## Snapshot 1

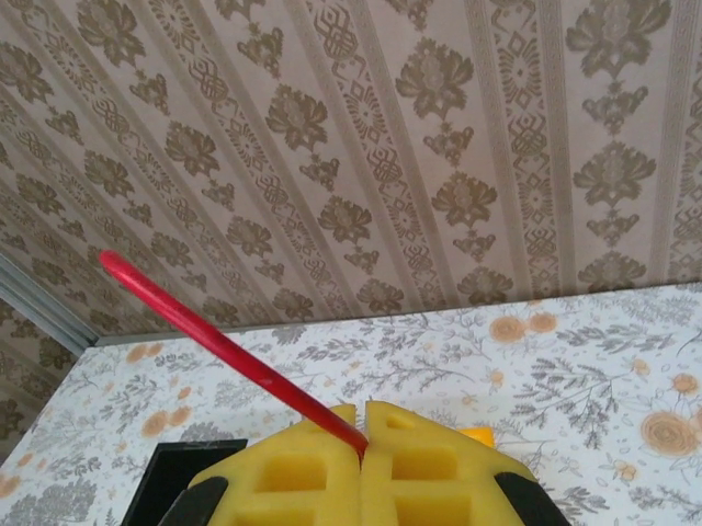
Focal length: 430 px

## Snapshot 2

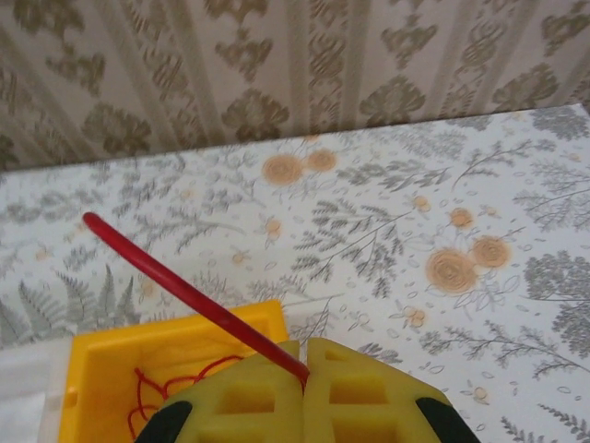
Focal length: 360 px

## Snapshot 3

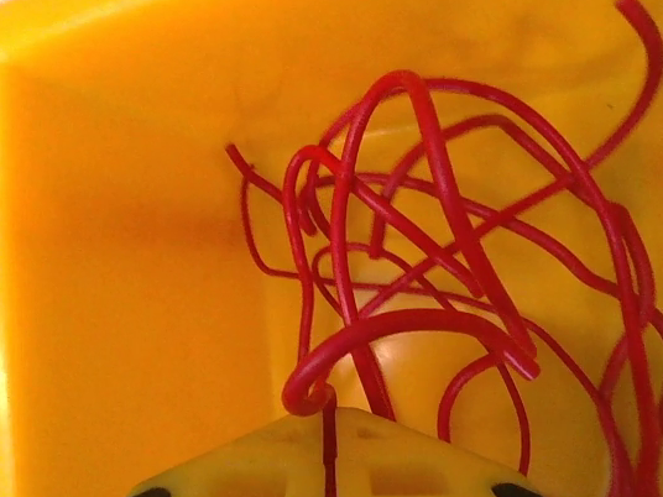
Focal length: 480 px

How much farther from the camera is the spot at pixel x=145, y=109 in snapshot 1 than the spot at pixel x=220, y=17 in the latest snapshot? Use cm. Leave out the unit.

39.1

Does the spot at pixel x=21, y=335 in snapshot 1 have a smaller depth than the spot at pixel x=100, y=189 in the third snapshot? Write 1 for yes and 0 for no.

0

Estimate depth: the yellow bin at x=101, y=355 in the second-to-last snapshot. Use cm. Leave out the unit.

20.4

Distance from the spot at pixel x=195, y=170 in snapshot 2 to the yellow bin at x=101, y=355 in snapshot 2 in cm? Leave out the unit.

20.5

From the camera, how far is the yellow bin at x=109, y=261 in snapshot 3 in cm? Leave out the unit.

8.9

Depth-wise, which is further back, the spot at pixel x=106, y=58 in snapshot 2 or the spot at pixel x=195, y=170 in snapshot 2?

spot at pixel x=195, y=170 in snapshot 2

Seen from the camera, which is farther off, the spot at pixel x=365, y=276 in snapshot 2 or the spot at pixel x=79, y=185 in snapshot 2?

spot at pixel x=79, y=185 in snapshot 2

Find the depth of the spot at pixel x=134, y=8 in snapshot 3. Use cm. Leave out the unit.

6.7

